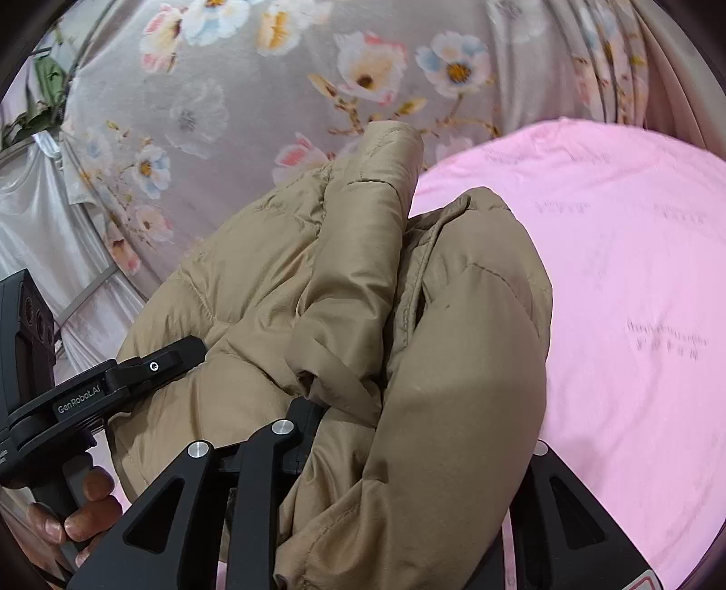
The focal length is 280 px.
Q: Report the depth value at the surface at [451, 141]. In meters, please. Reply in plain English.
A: It's 0.567 m away.
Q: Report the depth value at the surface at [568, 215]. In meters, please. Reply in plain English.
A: It's 0.319 m away.
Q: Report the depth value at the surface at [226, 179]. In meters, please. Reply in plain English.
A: It's 0.622 m away.
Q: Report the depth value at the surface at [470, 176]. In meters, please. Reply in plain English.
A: It's 0.555 m away.
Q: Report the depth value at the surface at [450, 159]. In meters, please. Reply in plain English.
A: It's 0.597 m away.
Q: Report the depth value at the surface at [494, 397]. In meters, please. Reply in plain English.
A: It's 0.061 m away.
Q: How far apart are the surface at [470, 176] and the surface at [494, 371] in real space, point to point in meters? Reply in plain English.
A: Just about 0.611 m.
